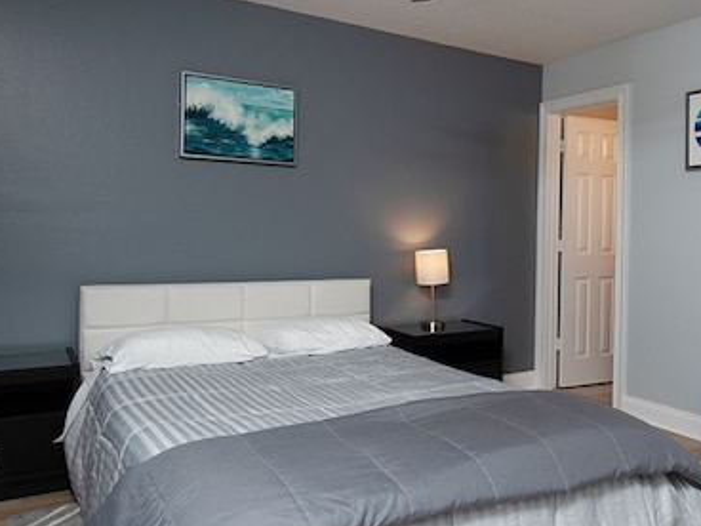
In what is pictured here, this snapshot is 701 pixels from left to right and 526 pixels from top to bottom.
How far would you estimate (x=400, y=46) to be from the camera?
4.29 meters

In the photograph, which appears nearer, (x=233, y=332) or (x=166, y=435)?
(x=166, y=435)

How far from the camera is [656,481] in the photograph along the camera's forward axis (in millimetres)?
2054

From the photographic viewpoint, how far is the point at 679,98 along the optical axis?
3.86 meters

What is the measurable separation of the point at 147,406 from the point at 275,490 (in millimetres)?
965

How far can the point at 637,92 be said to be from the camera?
4.12 m

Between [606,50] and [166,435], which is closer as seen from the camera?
[166,435]

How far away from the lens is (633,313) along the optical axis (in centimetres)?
420

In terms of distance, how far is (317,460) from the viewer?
173cm

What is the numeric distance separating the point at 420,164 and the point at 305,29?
1.20 m

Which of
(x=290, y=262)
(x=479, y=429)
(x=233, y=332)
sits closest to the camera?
(x=479, y=429)

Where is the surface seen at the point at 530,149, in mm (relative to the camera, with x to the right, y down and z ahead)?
(1441, -908, 4864)

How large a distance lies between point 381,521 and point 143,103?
275 centimetres

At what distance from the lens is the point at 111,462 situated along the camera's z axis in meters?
2.09

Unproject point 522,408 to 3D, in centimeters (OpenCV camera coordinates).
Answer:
(61, 51, 217)

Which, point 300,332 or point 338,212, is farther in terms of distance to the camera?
point 338,212

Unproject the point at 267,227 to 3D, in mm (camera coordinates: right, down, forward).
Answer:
(-504, -223, 3883)

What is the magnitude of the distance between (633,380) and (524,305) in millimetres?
1000

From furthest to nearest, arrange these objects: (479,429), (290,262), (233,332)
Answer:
(290,262) > (233,332) > (479,429)

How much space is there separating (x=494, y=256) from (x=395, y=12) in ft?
6.42

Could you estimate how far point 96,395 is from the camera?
8.95 feet

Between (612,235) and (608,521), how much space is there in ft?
12.2

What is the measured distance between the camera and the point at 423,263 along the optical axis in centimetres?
422
